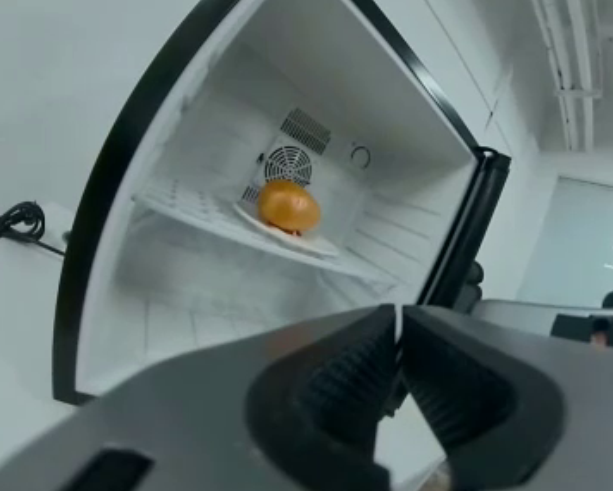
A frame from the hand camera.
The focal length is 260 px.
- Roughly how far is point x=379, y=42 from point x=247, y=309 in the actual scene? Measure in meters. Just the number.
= 0.455
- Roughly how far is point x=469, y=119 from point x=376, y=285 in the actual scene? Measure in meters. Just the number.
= 1.451
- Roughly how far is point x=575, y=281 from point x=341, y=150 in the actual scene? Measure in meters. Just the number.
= 2.916
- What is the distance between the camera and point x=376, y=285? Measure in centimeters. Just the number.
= 43.9
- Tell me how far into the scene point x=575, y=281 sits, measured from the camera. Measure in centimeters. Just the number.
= 173.8
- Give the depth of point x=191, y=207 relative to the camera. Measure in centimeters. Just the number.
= 27.4
